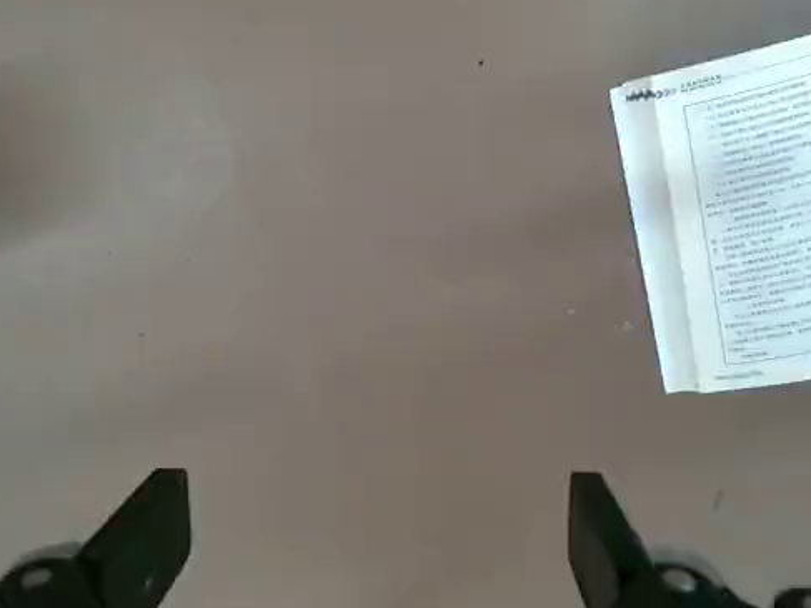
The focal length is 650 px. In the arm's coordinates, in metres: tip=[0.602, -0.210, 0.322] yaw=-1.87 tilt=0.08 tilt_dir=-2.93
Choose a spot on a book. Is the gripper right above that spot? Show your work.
Book: at (786, 165)
Where the gripper would land: (396, 253)
Error right in the image ≈ 0.264 m
Error up in the image ≈ 0.064 m
Image right, in the arm's axes = (cos(yaw), sin(yaw)) = (cos(-1.87), sin(-1.87)) = (-0.295, -0.956)
Image up, in the arm's axes = (-sin(yaw), cos(yaw)) = (0.956, -0.295)
Move = error right × image right + error up × image up = 0.264 × (-0.295, -0.956) + 0.064 × (0.956, -0.295) = (-0.017, -0.271) m
Goal = tip + move = (0.602, -0.210) + (-0.017, -0.271) = (0.585, -0.481) m
Length of the move = √((-0.017)² + (-0.271)²) = 0.272 m
Lined up (within 0.02 m)? 0.272 ≥ 0.02, so no
